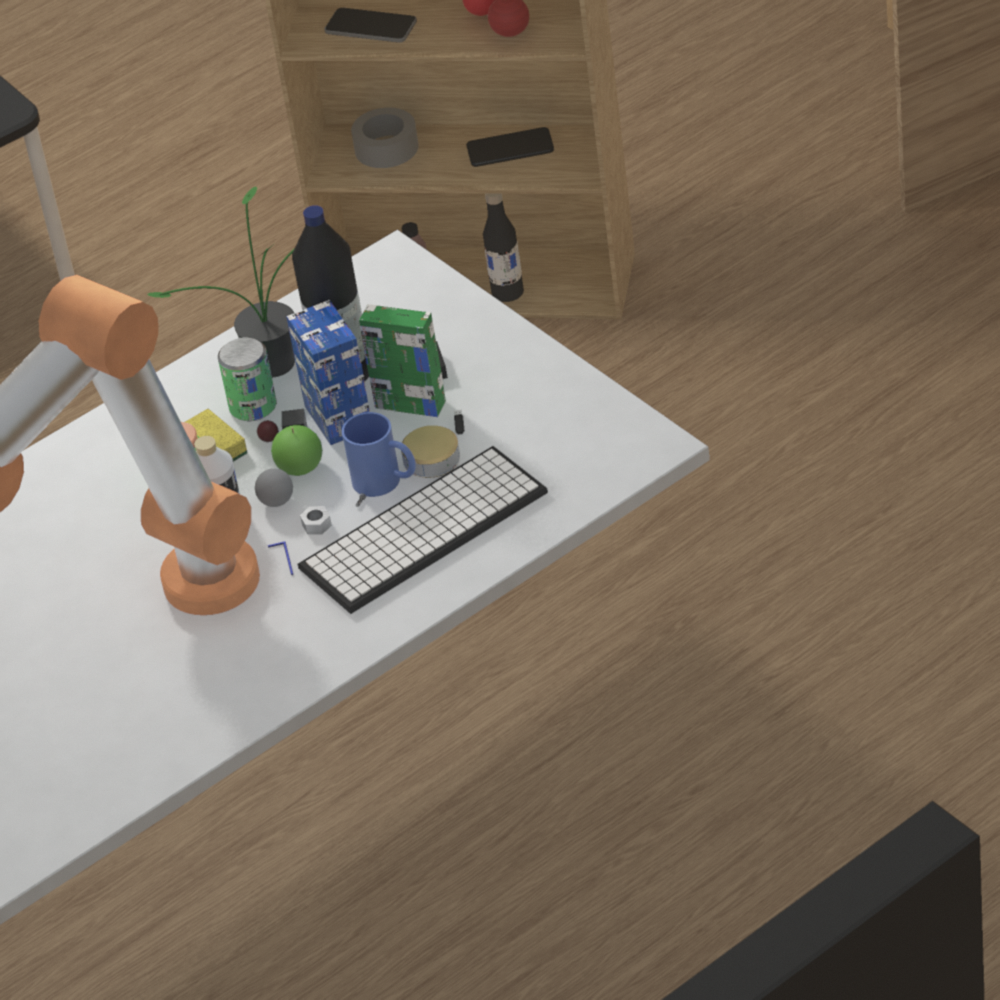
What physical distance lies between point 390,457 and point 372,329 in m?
0.20

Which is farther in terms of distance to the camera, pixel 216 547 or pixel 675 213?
pixel 675 213

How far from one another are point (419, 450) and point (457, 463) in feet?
0.20

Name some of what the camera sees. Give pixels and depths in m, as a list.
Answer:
- mug [373,454]: 5.013 m
- nut [315,515]: 5.040 m

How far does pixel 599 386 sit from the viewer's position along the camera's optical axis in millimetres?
5193

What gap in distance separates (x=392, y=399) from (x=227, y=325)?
1.23m

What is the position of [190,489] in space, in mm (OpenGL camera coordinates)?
(-428, 15, -4783)

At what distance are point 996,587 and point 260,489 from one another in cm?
131.0

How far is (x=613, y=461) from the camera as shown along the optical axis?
199.46 inches

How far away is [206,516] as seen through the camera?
4812 mm

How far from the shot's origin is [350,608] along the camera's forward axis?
4.88 metres

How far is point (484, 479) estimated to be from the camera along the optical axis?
16.549ft

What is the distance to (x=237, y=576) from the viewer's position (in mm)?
4926

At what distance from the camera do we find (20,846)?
463.7 centimetres

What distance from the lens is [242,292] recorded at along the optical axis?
642.1cm

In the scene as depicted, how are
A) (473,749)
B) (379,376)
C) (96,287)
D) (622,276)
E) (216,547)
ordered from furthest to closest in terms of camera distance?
(622,276) > (473,749) > (379,376) > (216,547) > (96,287)

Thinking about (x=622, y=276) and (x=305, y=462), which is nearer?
(x=305, y=462)

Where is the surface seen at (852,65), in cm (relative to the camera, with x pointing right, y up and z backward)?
(68.6, 84.5, -672.4)
